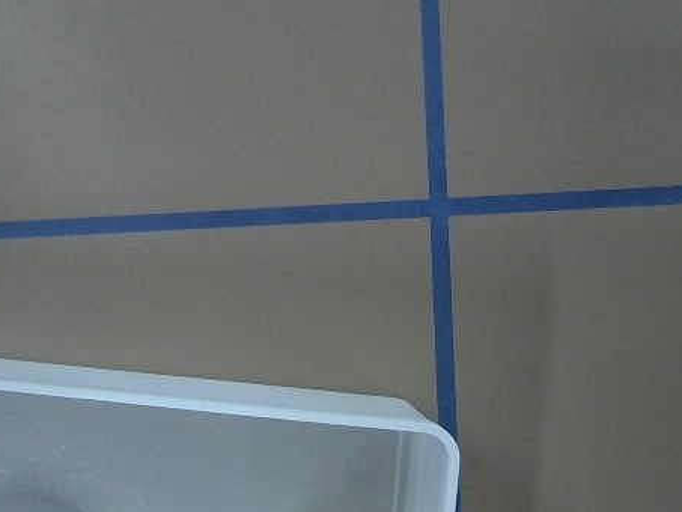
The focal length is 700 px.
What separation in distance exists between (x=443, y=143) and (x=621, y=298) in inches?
4.90

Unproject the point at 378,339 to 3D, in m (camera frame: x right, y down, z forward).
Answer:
(0.020, 0.046, 0.383)

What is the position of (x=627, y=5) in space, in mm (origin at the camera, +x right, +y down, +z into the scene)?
(151, -133, 384)

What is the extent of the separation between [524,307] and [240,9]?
0.23 m

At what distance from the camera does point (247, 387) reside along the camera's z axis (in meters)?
0.37

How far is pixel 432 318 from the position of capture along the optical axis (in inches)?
15.07

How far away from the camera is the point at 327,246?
385 millimetres

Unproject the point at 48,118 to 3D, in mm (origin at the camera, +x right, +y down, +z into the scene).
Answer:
(-167, -79, 392)

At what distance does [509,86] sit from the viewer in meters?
0.39

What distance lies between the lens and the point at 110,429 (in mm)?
385

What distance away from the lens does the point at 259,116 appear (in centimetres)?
38.8

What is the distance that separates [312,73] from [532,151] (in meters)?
0.13

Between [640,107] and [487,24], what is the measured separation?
0.09 m

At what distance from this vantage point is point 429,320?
15.07 inches

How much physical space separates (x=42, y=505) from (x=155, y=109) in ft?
0.77

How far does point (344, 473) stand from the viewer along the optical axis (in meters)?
0.38

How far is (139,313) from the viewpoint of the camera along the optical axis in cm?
38.7

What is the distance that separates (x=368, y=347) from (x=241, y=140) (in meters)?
0.13
